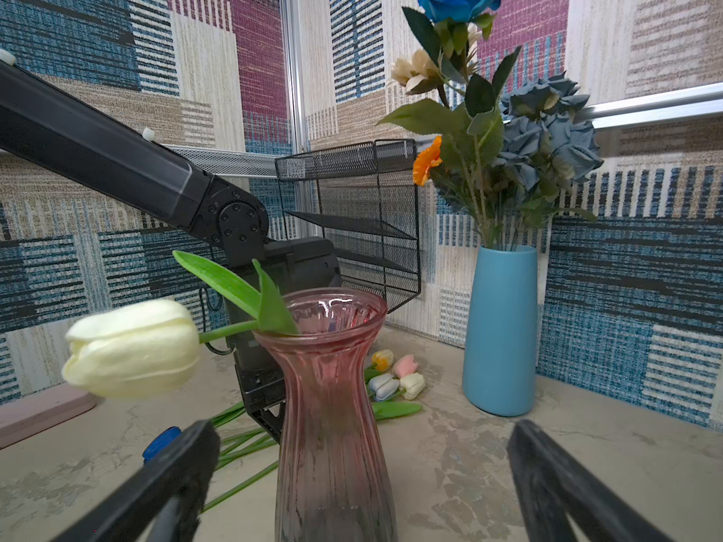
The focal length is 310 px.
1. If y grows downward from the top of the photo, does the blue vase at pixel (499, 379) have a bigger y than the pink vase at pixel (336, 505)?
no
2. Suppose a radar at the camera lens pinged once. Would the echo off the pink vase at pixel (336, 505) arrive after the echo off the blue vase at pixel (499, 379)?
no
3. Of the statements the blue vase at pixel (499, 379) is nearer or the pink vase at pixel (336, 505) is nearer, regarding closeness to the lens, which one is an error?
the blue vase is nearer
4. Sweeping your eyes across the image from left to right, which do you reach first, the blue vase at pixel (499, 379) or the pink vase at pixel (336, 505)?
the pink vase
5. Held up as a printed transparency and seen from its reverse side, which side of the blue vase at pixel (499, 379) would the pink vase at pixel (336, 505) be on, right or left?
right
